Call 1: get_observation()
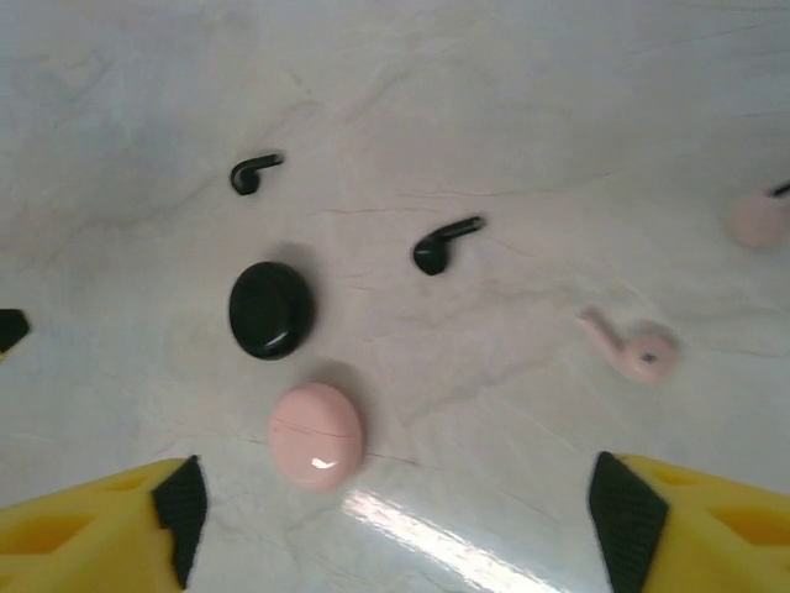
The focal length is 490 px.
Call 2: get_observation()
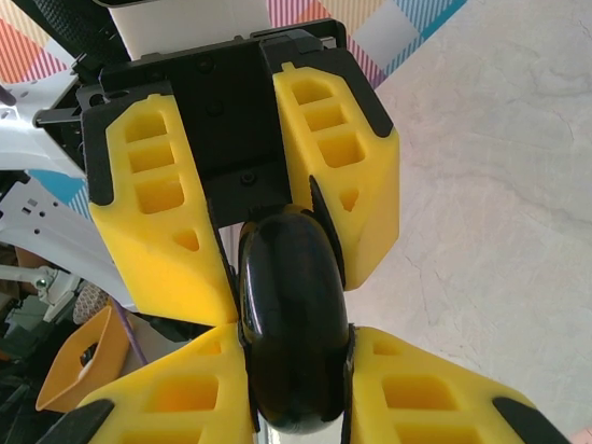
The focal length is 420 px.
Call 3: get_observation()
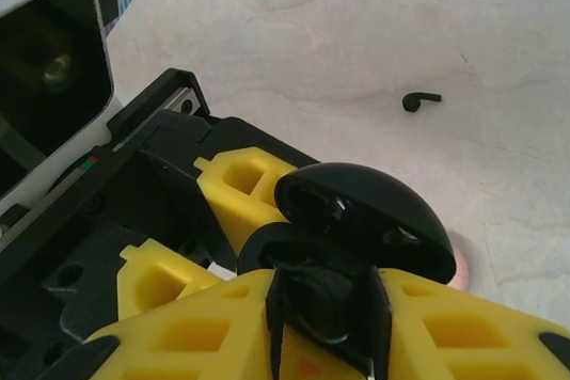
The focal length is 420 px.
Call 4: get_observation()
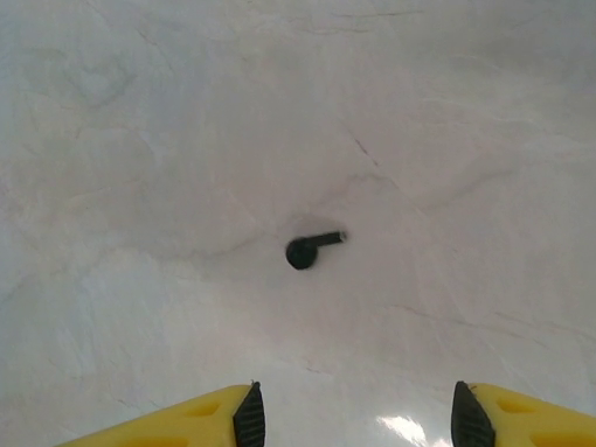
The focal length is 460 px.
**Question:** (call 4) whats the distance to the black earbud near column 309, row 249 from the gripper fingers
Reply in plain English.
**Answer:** Something like 13.7 cm.

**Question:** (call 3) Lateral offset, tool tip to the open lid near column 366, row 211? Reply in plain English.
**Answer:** Best guess: 1.0 cm to the right.

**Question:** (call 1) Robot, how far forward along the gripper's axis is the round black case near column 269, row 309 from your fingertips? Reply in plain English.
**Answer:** About 13.6 cm along the axis.

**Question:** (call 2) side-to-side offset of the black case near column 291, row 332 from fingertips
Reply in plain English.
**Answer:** Maybe 0.2 cm to the left.

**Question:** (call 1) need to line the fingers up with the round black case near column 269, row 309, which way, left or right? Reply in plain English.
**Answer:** Going by the photo, left.

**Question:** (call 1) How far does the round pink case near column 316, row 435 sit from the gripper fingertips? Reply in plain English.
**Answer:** Distance is 12.7 cm.

